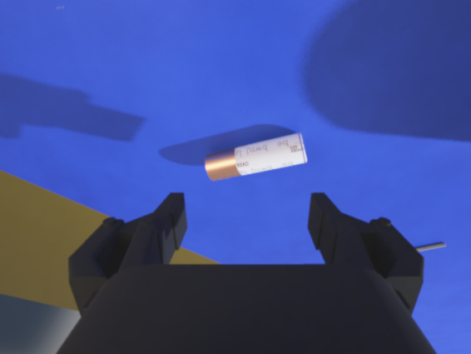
The lateral correction needed for the driver bit at column 430, row 246 is to the right.
The lateral correction needed for point column 208, row 90 is to the left.
Seen from the gripper's frame, the fingertips reach the battery at column 256, row 157 by moving 0.6 centimetres right, 1.6 centimetres up and 3.8 centimetres forward.
The TCP must translate sideways to align with point column 236, row 125, by 0.8 centimetres left.
From the fingertips, the distance to point column 246, row 206 comes to 10.0 centimetres.
To point straight at the driver bit at column 430, row 246, the robot's hand shifts in its camera picture down.
